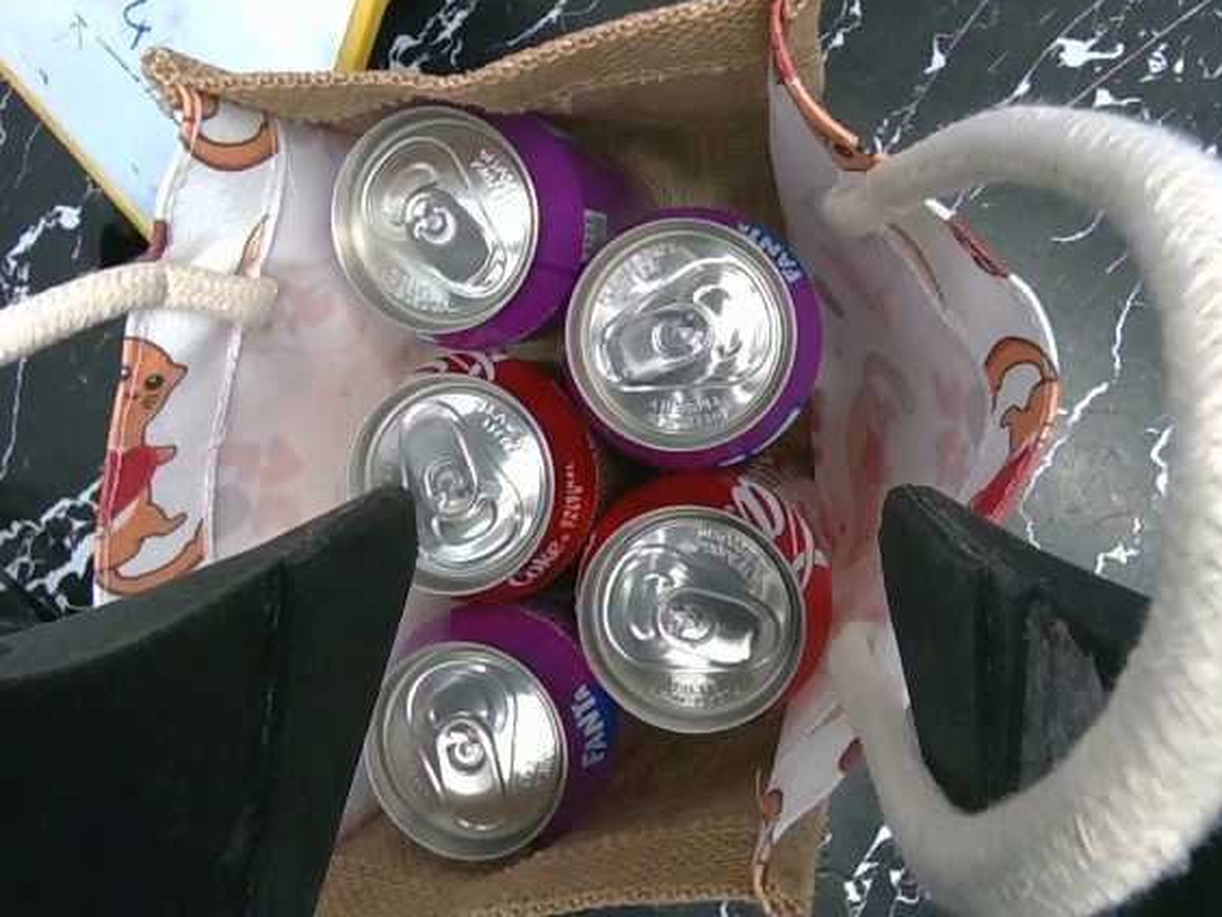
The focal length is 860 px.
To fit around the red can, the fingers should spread 60 millimetres.
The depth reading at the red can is 199 millimetres.
